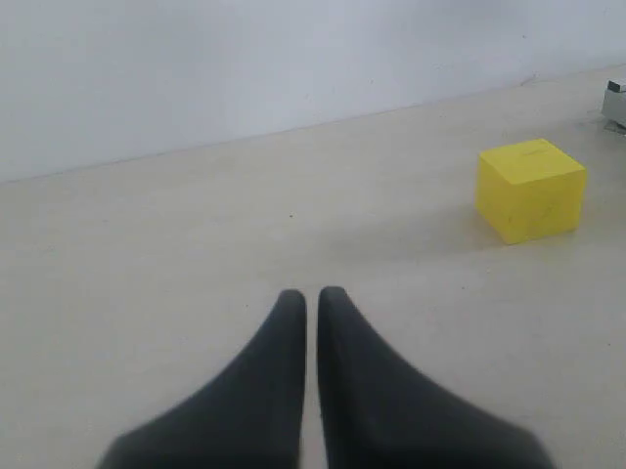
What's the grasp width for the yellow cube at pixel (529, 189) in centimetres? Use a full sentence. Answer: The yellow cube at pixel (529, 189) has a width of 9.0 cm.
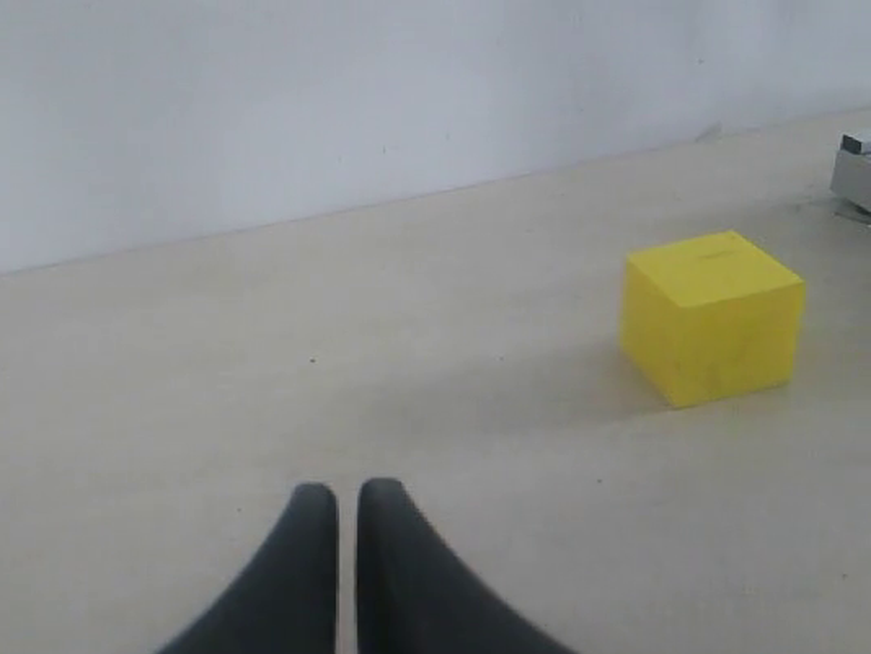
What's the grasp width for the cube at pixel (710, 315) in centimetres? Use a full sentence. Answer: The cube at pixel (710, 315) has a width of 9.1 cm.
